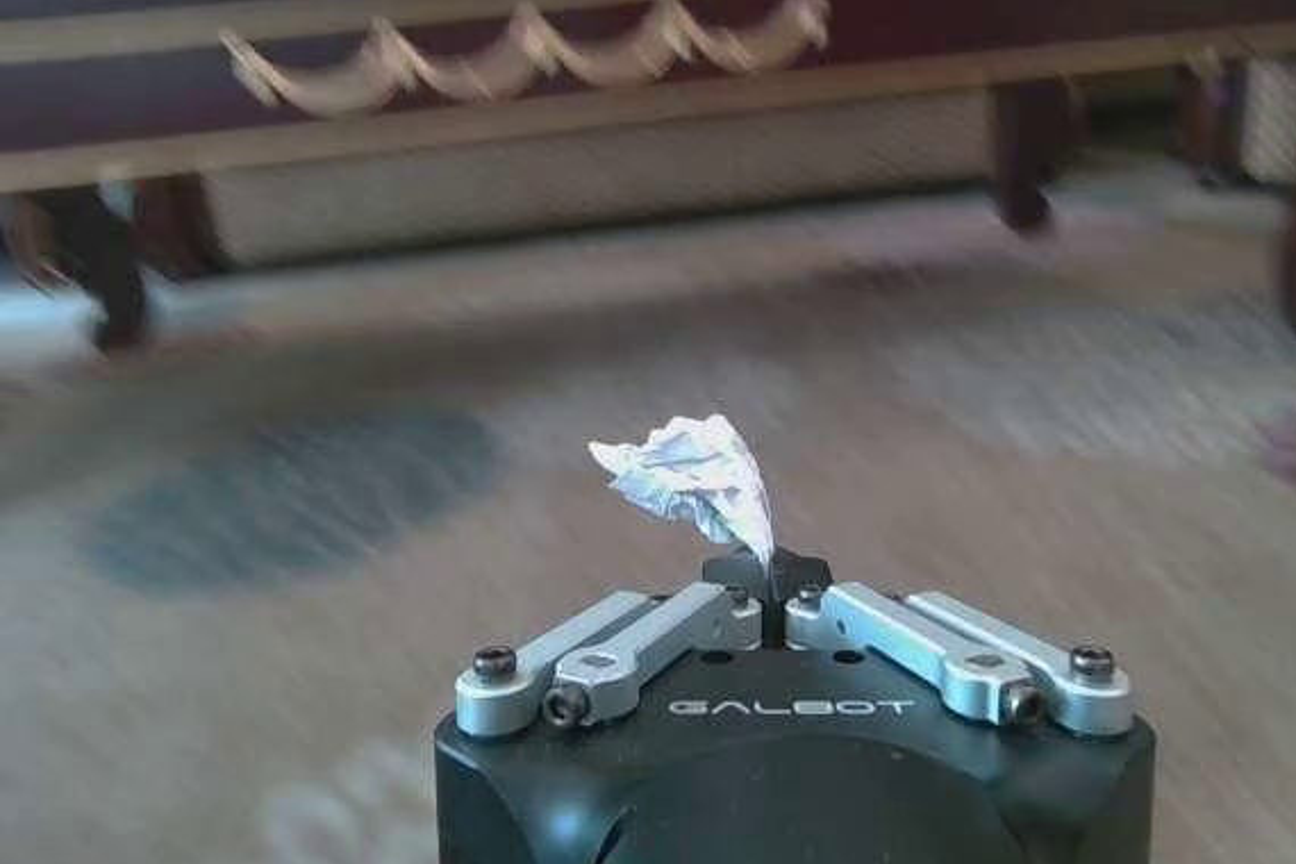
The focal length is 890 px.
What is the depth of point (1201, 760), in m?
0.42
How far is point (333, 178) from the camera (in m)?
1.80
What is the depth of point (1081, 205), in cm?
176.0
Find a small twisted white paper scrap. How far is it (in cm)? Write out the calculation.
Pixel: (387, 67)
Endpoints: (238, 76), (827, 24)
Size in the image = √((827 − 238)² + (76 − 24)²) = 591 px
True size ≈ 46.0 cm
Depth = focal length × true size / size in the image = 890 × 46.0 / 591 = 69.3 cm
